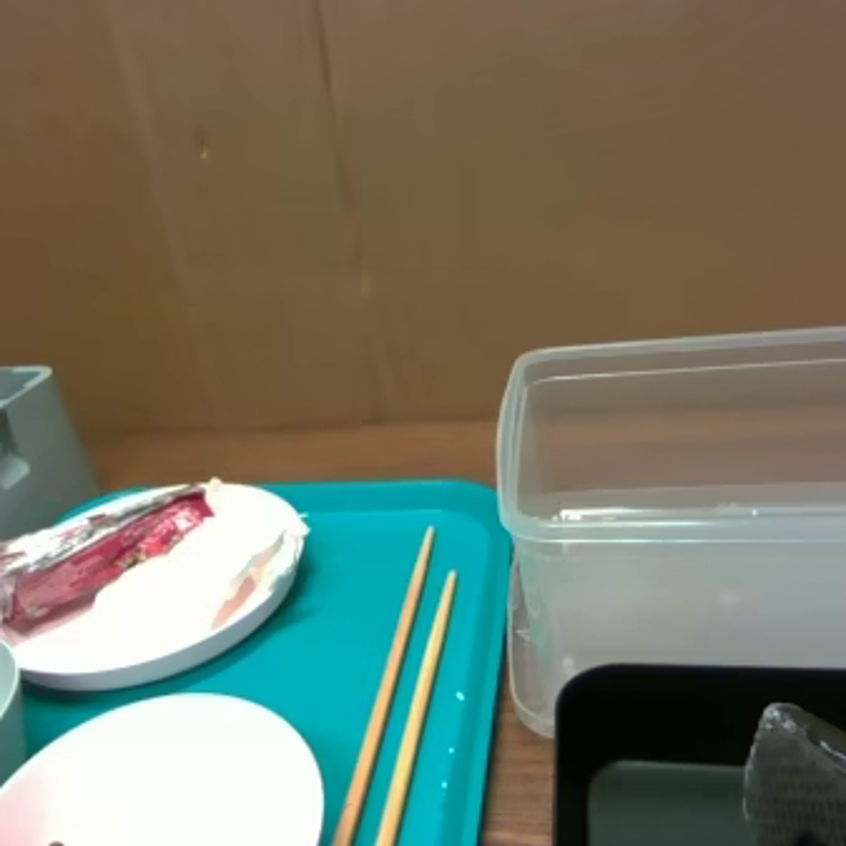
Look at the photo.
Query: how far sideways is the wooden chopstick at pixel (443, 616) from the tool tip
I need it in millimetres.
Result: right: 42 mm
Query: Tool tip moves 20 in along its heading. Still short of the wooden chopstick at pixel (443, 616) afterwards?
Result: no
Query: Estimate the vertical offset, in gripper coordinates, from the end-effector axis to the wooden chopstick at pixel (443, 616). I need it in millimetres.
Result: down: 173 mm
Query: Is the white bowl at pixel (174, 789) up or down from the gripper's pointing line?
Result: down
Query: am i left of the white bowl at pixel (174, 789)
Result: no
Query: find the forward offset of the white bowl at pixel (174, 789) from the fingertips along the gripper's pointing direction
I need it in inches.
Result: around 6.4 in
